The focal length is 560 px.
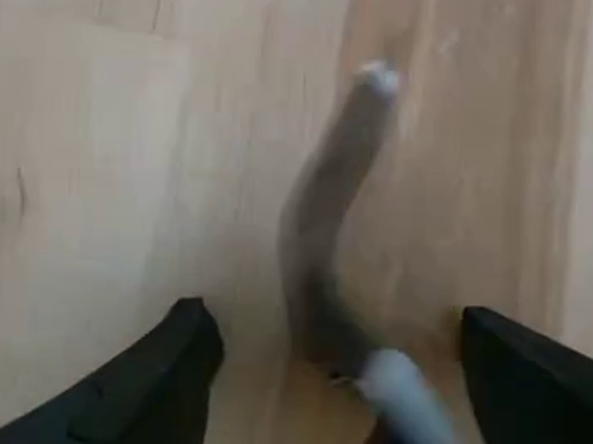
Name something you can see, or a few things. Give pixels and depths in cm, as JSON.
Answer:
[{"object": "small pale grey scrap", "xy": [417, 425], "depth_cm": 10.2}]

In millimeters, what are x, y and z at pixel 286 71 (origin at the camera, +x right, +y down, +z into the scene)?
(-2, -28, 107)

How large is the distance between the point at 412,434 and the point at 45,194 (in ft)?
0.261

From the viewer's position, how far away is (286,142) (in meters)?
0.105

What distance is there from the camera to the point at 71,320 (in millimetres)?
98

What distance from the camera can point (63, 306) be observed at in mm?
98

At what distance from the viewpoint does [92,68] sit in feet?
0.337

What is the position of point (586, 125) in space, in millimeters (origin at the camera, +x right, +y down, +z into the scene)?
(58, -19, 111)

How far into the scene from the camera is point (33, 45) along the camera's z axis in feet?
0.334

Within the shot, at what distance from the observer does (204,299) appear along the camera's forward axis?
0.101 meters

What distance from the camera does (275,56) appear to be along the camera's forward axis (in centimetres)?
10.7

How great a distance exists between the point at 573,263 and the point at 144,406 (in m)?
0.084

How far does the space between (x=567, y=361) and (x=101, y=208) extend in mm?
80

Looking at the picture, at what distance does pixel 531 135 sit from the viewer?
0.110 metres
